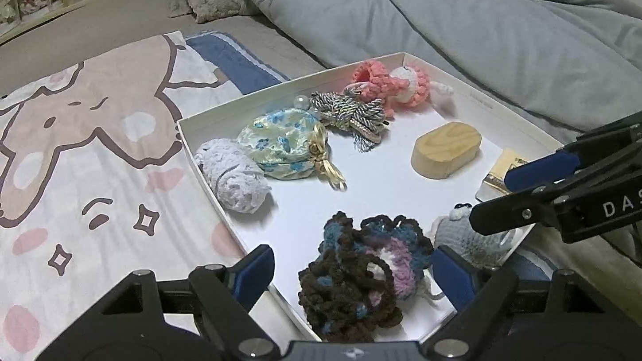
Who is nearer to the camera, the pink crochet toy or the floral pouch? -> Out of the pink crochet toy and the floral pouch, closest to the camera is the floral pouch.
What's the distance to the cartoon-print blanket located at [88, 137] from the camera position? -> The image puts the cartoon-print blanket at a depth of 11.8 inches.
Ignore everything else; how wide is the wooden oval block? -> The estimated width of the wooden oval block is 1.9 inches.
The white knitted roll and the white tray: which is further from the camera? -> Comparing the white tray and the white knitted roll, the more distant object is the white tray.
